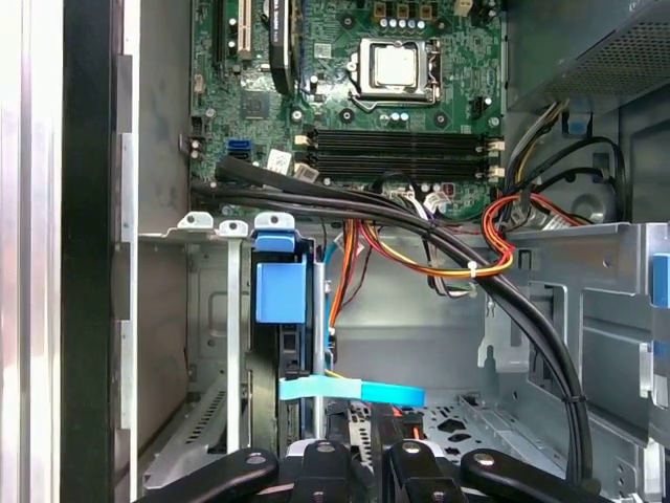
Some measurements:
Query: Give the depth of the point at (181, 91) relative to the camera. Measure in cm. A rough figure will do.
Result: 30 centimeters
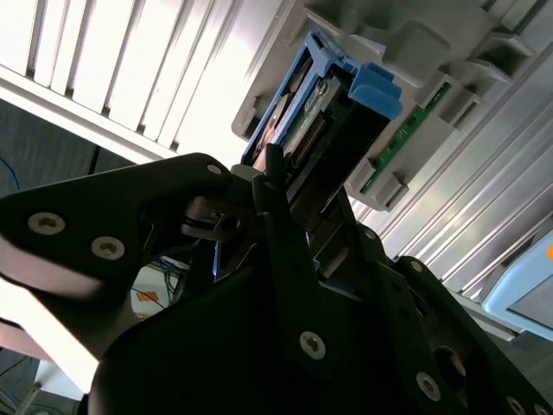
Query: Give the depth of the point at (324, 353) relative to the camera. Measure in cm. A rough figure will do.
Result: 7 centimeters
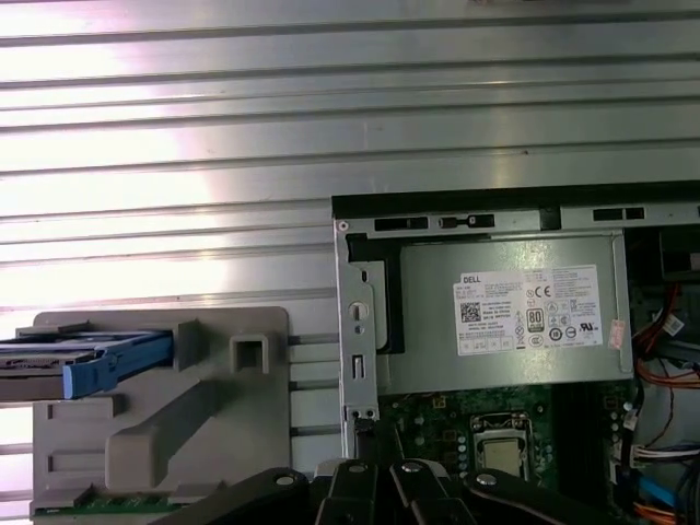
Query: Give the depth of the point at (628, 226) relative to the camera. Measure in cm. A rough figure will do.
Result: 22 centimeters
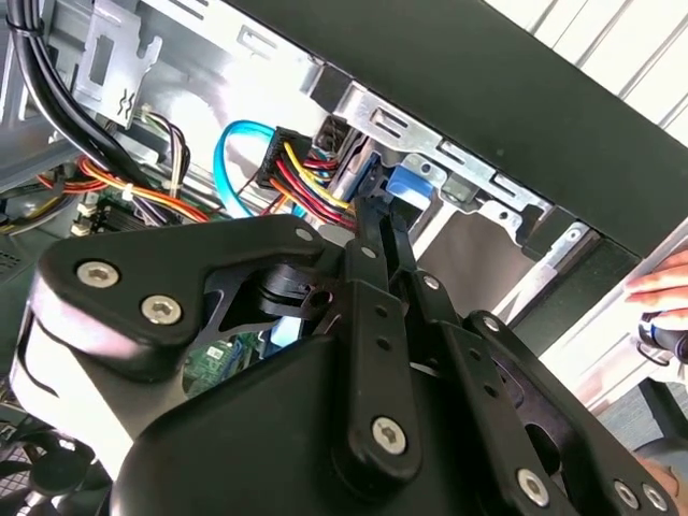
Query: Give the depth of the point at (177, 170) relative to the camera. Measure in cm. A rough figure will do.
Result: 26 centimeters
